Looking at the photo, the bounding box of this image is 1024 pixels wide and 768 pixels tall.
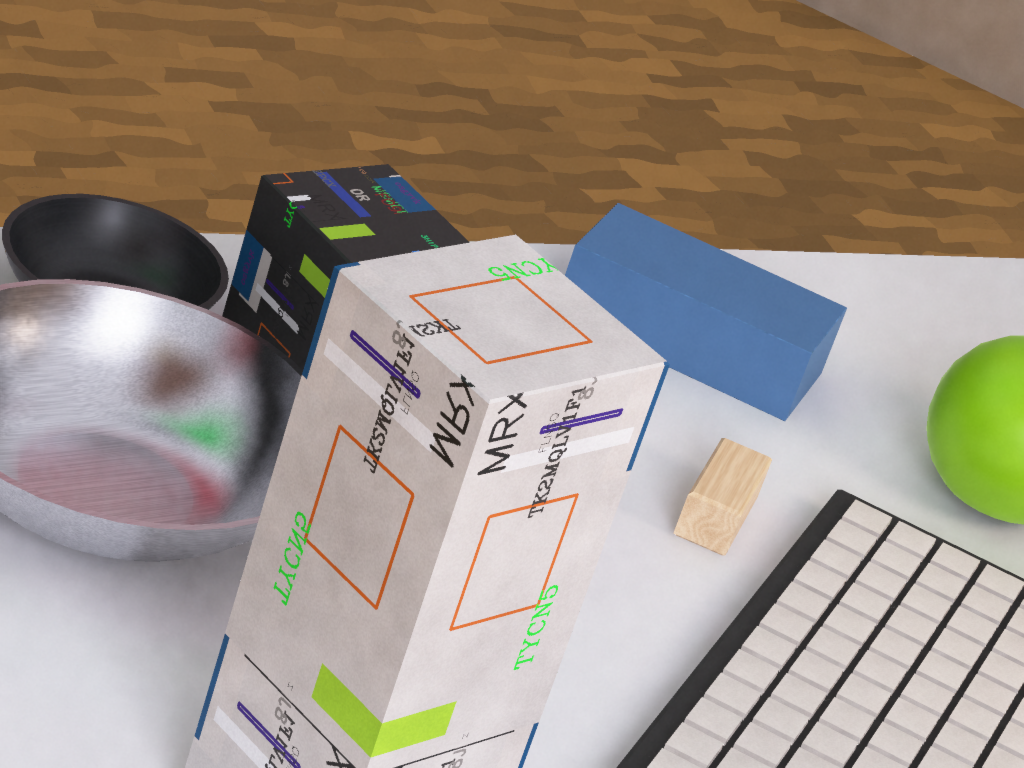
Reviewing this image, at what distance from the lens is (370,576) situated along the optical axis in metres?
0.939

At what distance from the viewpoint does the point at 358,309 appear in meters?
0.924

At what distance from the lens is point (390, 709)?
0.944 meters

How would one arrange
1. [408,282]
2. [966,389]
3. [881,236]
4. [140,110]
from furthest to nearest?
[881,236] → [140,110] → [966,389] → [408,282]

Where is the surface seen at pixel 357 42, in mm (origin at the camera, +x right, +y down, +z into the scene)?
(-159, -350, 3337)

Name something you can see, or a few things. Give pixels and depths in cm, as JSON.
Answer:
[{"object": "bowl", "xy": [135, 420], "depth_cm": 119.6}]

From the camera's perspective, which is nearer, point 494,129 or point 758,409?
point 758,409

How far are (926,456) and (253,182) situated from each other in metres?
1.732

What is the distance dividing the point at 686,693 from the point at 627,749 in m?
0.031

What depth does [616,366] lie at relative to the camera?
0.925 meters

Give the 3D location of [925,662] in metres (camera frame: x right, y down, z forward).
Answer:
(0.151, 0.102, 1.190)

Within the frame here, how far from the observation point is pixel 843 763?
3.680 feet

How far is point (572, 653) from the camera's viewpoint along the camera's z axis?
3.810 feet

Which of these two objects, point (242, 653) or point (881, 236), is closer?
point (242, 653)

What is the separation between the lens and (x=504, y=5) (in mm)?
3518

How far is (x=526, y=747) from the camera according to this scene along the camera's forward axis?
1007mm

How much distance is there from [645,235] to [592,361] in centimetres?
45.5

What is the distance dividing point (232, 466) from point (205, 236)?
0.182 metres
